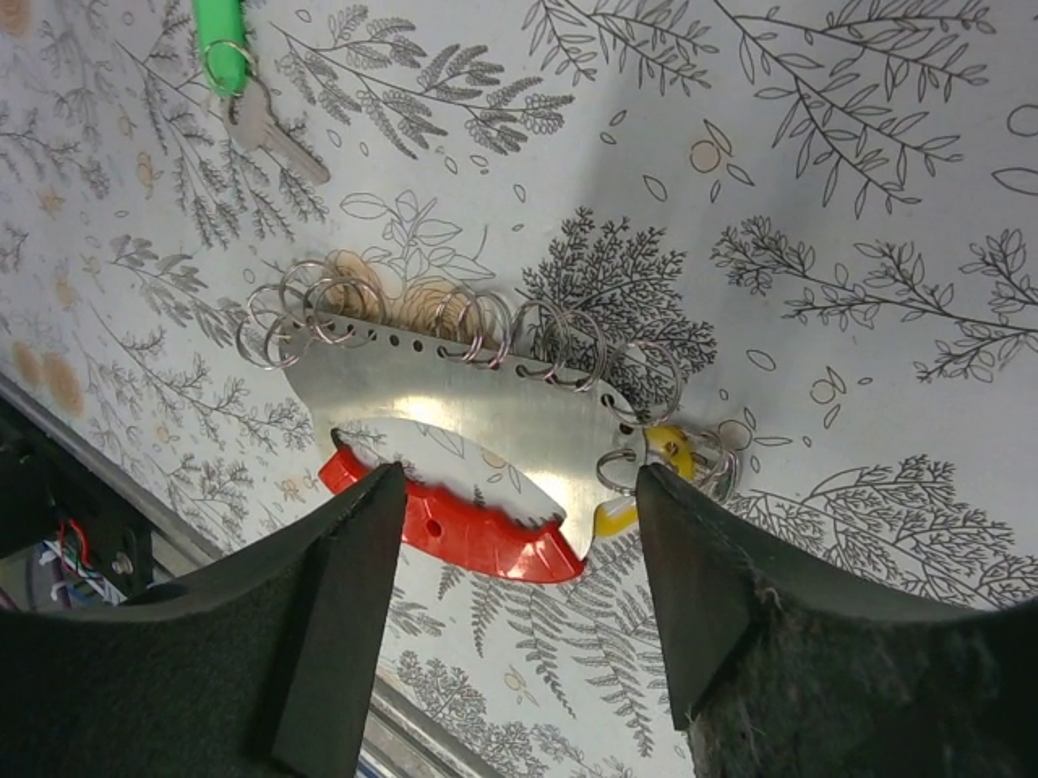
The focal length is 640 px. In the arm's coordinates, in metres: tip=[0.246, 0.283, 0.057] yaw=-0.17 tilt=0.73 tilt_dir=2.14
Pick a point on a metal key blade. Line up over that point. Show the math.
Metal key blade: pixel (250, 122)
Where the gripper would land: (604, 412)
Error right in the image ≈ -0.139 m
Error up in the image ≈ 0.083 m
Image right, in the arm's axes = (cos(yaw), sin(yaw)) = (cos(-0.17), sin(-0.17)) = (0.986, -0.169)
Image up, in the arm's axes = (-sin(yaw), cos(yaw)) = (0.169, 0.986)
Move = error right × image right + error up × image up = -0.139 × (0.986, -0.169) + 0.083 × (0.169, 0.986) = (-0.123, 0.105) m
Goal = tip + move = (0.246, 0.283) + (-0.123, 0.105) = (0.123, 0.388) m
Distance to move = √((-0.123)² + 0.105²) = 0.162 m
Already lined up (within 0.02 m)? 0.162 ≥ 0.02, so no
